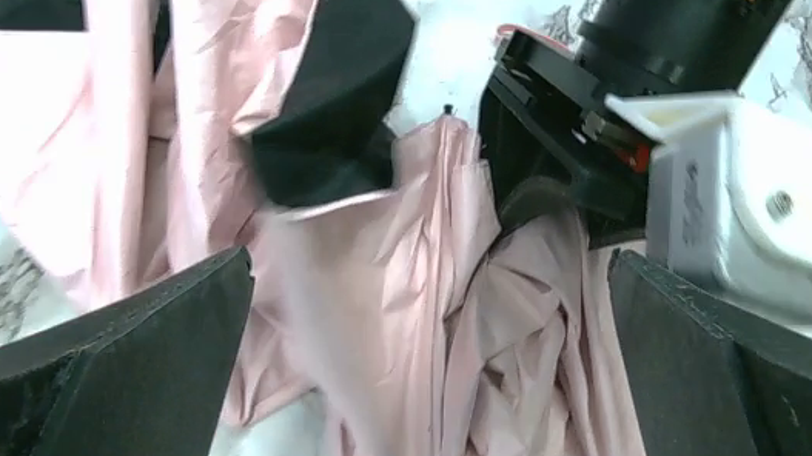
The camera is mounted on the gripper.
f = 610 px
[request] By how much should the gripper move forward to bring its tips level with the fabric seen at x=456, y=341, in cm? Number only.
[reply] 1.8
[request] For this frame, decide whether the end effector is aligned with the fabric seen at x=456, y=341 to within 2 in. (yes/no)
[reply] No
